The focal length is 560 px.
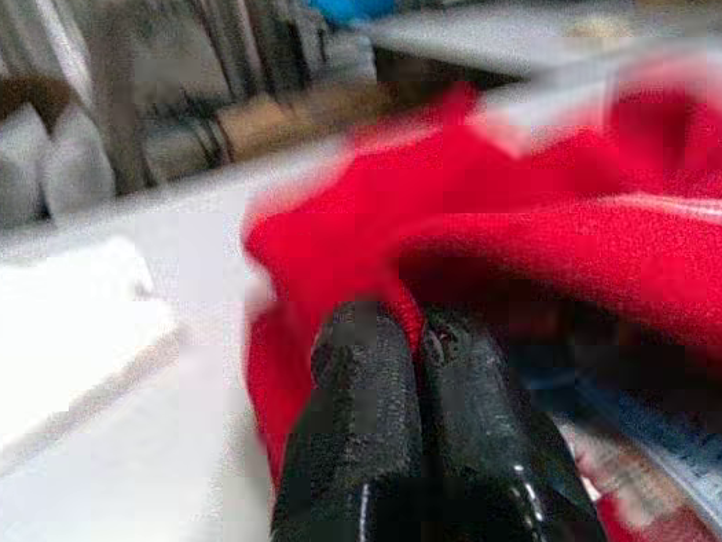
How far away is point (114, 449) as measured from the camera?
0.302m

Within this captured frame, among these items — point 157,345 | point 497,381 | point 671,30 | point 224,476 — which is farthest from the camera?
point 671,30

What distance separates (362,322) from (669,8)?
1.099 metres

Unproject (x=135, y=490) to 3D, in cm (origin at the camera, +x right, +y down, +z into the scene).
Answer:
(-11.1, 10.8, 27.4)

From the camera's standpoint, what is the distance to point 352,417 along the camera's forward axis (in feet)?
0.202

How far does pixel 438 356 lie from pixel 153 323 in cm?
34.2

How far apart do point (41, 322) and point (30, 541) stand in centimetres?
17.8

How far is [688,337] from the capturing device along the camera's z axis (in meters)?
0.071

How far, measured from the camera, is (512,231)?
0.269ft

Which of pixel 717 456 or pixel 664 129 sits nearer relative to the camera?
pixel 717 456

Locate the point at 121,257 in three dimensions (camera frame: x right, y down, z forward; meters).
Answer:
(-0.206, -0.011, 0.483)

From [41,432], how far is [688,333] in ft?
1.096

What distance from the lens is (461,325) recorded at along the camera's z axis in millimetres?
75

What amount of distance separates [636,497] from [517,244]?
0.054 m

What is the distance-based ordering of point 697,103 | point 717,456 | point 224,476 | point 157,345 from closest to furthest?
point 717,456 → point 697,103 → point 224,476 → point 157,345

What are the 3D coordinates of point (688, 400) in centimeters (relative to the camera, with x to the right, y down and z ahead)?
(5.8, 2.3, 9.9)

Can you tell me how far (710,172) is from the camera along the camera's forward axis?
14.5 cm

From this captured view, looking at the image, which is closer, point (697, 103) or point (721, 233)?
point (721, 233)

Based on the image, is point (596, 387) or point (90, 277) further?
point (90, 277)

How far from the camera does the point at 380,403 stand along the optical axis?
0.063m

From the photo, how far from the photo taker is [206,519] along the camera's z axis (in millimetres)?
253

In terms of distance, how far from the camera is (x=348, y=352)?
71 millimetres

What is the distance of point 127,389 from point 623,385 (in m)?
0.307
